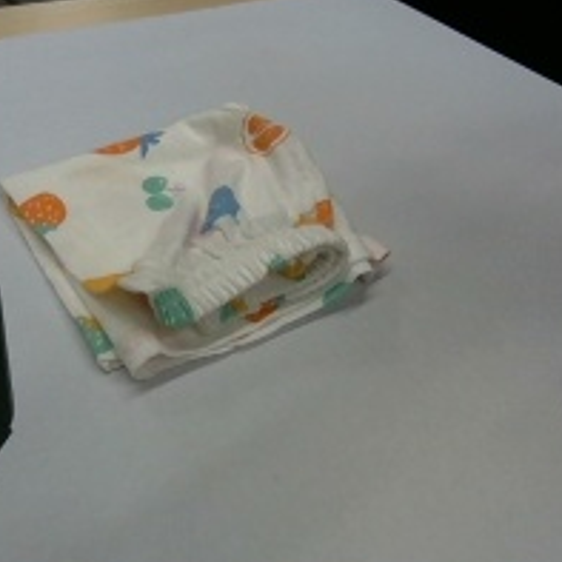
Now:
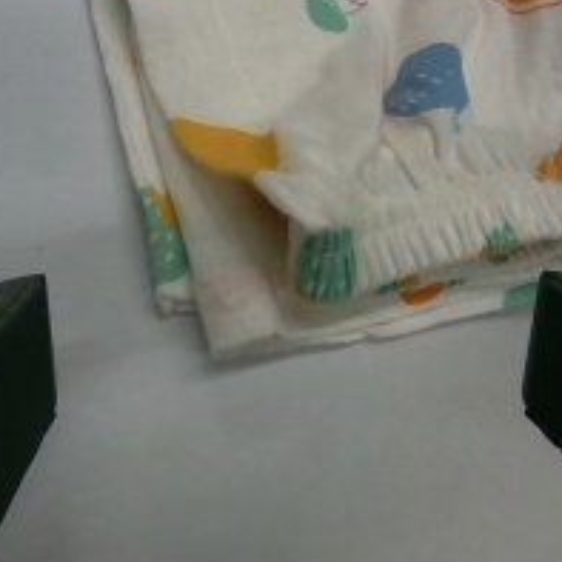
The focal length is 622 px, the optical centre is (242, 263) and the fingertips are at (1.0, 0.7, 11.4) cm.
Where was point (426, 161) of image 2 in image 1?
[221, 244]
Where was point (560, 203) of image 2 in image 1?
[310, 233]
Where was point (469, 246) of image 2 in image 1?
[257, 273]
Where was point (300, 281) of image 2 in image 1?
[162, 322]
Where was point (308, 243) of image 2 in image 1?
[156, 302]
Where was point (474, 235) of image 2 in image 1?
[259, 267]
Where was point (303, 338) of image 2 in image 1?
[185, 355]
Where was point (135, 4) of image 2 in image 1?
[50, 240]
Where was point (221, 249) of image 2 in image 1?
[122, 327]
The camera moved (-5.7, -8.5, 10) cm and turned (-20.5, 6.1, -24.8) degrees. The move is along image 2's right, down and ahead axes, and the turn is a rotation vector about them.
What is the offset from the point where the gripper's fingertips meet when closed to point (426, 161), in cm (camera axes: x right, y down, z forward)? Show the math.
Same point in image 1: (221, 244)
Lens distortion: small
Without the rotation = (221, 244) rotated by (20.5, -6.1, 24.8) degrees = (213, -9)
Shift in x = 213 - 426 = -213 px
Pixels from centre = 213 - 242 = -29 px
Depth = (focal length * move right - pixels from centre * move ahead) / shift = (622 * (-5.7) - (-29) * 10) / (-213) = (-3545.4 - (-290)) / (-213) = -3255.4 / (-213) = 15.3 cm
Right of the camera = (x - centre x) * depth / focal length = (426 - 242) * 15.3 / 622 = 4.5 cm
Down from the camera = (y - centre y) * depth / focal length = (161 - 263) * 15.3 / 622 = -2.5 cm
Offset = (right, down, depth) - fingertips = (4.5, -2.5, 15.3) - (1.0, 0.7, 11.4) = (3.5, -3.2, 3.9) cm
Between the fingers? no
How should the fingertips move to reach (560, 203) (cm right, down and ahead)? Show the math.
Same point in image 1: (310, 233)
Lens distortion: small
Without the rotation = (310, 233) rotated by (20.5, -6.1, 24.8) degrees = (304, 24)
Shift in x = 304 - 560 = -256 px
Pixels from centre = 304 - 242 = 62 px
Depth = (focal length * move right - pixels from centre * move ahead) / shift = (622 * (-5.7) - 62 * 10) / (-256) = (-3545.4 - 620) / (-256) = -4165.4 / (-256) = 16.3 cm
Right of the camera = (x - centre x) * depth / focal length = (560 - 242) * 16.3 / 622 = 8.3 cm
Down from the camera = (y - centre y) * depth / focal length = (203 - 263) * 16.3 / 622 = -1.6 cm
Offset = (right, down, depth) - fingertips = (8.3, -1.6, 16.3) - (1.0, 0.7, 11.4) = (7.3, -2.3, 4.9) cm
Between the fingers? no
